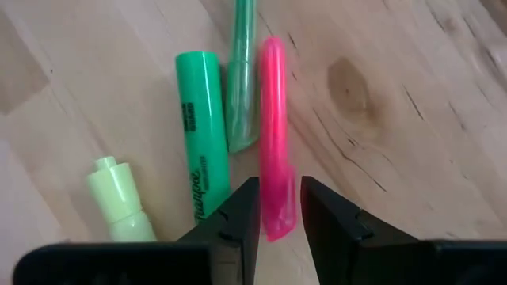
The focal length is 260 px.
**Which horizontal direction in the frame should the gripper slide to get away from the green pen near <242, 109>?**
Right.

**With respect to the picture, does the pink marker near <277, 172> head down or up to reach the green pen near <242, 109>?**
Up.

